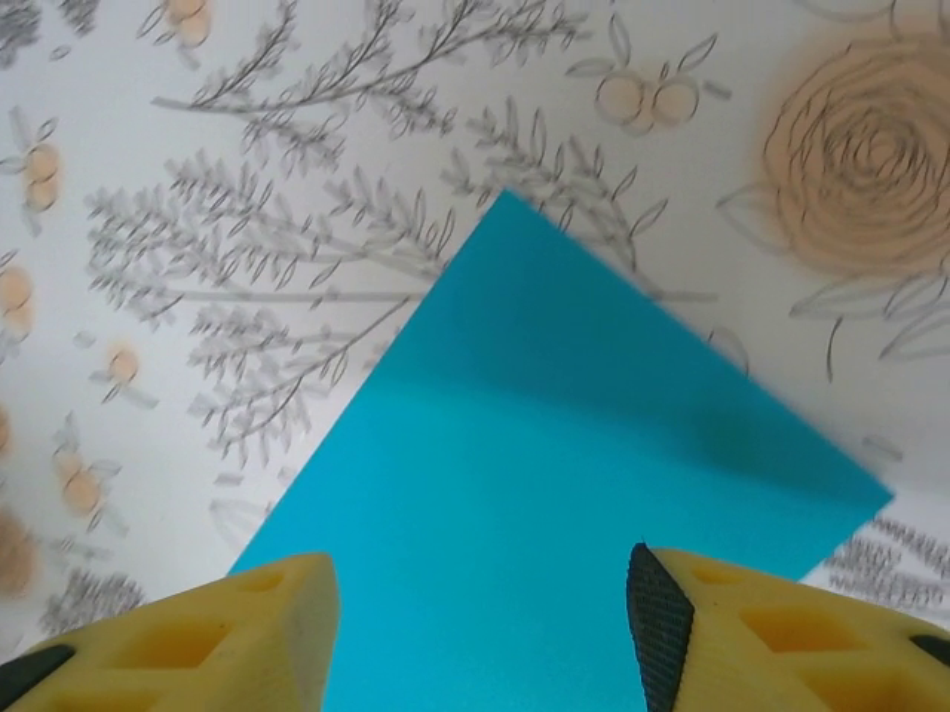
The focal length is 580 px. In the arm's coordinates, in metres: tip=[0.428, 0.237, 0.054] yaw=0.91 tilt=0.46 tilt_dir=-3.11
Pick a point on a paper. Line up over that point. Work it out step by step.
Paper: at (564, 490)
Spot straight below the gripper: (534, 501)
Gap right in the picture ≈ 0.007 m
Gap up in the picture ≈ 0.003 m
Picture right, in the arm's axes = (cos(yaw), sin(yaw)) = (cos(0.91), sin(0.91)) = (0.614, 0.790)
Picture up, in the arm's axes = (-sin(yaw), cos(yaw)) = (-0.790, 0.614)
Move = gap right × picture right + gap up × picture up = 0.007 × (0.614, 0.790) + 0.003 × (-0.790, 0.614) = (0.002, 0.007) m
New position = tip + move = (0.428, 0.237) + (0.002, 0.007) = (0.430, 0.244) m
Length of the move = √(0.002² + 0.007²) = 0.007 m
Already lined up (within 0.02 m)? 0.007 < 0.02, so yes
